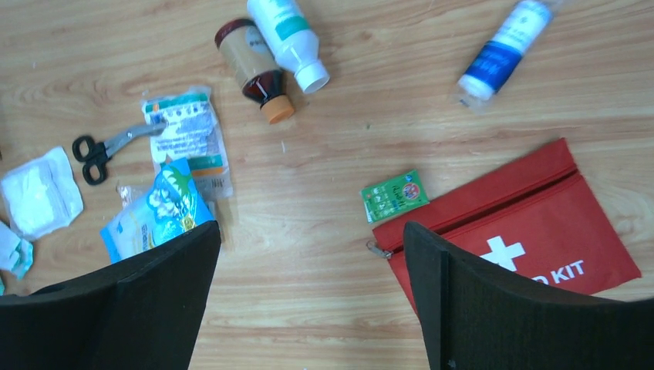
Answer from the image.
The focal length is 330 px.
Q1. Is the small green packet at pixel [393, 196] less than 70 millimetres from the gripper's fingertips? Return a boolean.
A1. False

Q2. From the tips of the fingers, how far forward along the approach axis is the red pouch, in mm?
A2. 82

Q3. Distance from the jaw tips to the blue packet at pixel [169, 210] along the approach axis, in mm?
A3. 120

